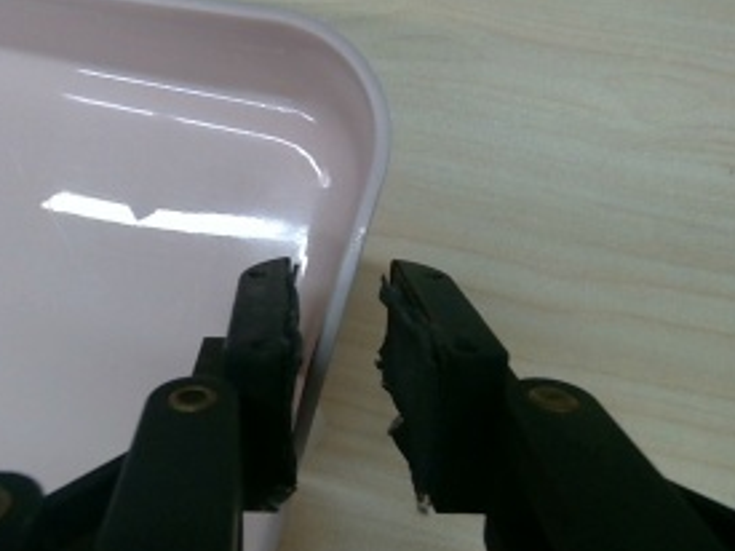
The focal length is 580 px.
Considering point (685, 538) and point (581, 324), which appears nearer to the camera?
point (685, 538)

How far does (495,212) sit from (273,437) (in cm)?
13.5

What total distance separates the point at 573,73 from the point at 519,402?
15.1cm

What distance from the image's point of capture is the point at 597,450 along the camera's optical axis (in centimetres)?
6.6

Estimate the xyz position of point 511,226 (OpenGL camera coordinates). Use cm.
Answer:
(4.5, 1.6, -19.3)

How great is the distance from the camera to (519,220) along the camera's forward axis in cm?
19.3

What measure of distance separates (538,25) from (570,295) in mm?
88

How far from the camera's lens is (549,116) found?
0.19 meters

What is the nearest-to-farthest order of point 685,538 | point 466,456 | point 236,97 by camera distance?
point 685,538 < point 466,456 < point 236,97

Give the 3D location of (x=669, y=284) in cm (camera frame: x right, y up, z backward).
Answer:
(9.0, -0.3, -18.8)

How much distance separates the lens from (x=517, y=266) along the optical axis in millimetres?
193

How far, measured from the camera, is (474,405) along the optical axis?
0.254 ft

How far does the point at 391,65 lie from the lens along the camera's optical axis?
19.9 cm

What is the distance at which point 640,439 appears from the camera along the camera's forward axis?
0.614 ft

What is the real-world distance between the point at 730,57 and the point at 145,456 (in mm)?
204

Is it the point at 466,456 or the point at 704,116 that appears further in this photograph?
the point at 704,116

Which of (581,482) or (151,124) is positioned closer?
(581,482)

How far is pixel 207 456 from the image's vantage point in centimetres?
6.0

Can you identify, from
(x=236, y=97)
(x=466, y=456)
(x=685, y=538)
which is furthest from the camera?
(x=236, y=97)

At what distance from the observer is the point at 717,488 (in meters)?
0.18

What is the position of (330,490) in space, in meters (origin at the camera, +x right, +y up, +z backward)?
(-0.013, -0.072, -0.195)

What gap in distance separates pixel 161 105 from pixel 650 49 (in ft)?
0.52

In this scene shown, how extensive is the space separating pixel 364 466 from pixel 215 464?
0.14 m
